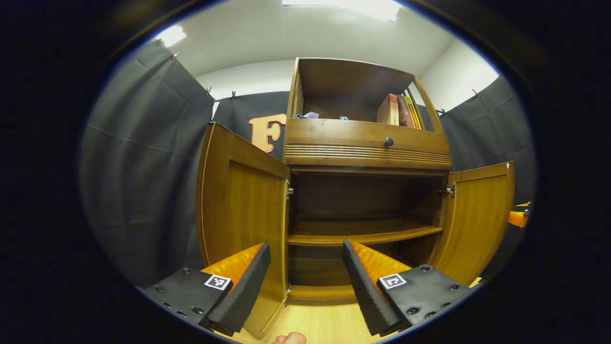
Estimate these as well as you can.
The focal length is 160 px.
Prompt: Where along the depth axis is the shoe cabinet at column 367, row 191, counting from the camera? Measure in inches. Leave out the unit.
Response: 27.3

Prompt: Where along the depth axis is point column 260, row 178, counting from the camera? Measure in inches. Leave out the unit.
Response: 9.8

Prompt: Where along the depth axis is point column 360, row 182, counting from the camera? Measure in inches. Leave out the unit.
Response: 27.4

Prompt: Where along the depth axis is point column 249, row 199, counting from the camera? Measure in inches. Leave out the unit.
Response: 8.4

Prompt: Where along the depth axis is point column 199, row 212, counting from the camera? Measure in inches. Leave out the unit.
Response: 4.6

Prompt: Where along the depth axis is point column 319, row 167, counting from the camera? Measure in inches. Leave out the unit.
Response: 15.0

